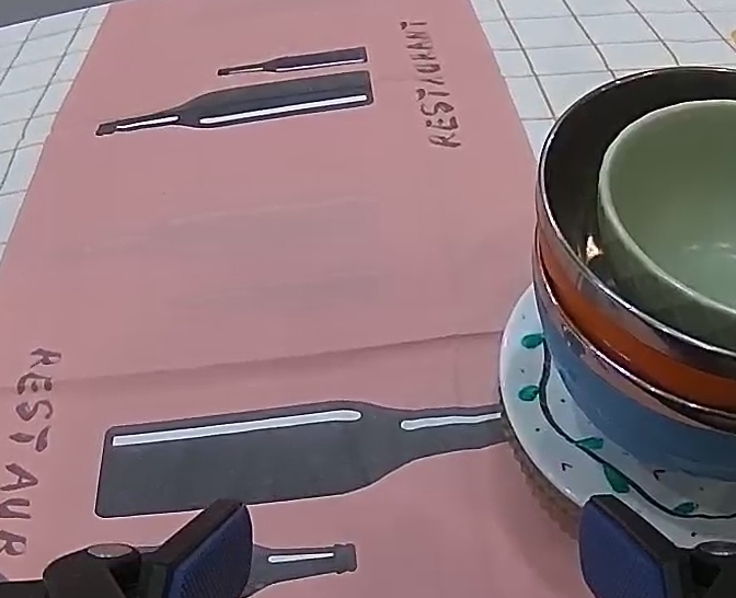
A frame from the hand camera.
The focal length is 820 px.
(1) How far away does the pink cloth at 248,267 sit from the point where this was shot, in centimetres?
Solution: Approx. 39.0 cm.
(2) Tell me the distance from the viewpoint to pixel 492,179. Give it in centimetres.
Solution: Approx. 42.3 cm.
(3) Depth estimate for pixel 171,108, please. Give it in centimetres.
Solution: Approx. 50.9 cm.
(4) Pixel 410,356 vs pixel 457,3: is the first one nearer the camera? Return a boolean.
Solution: True
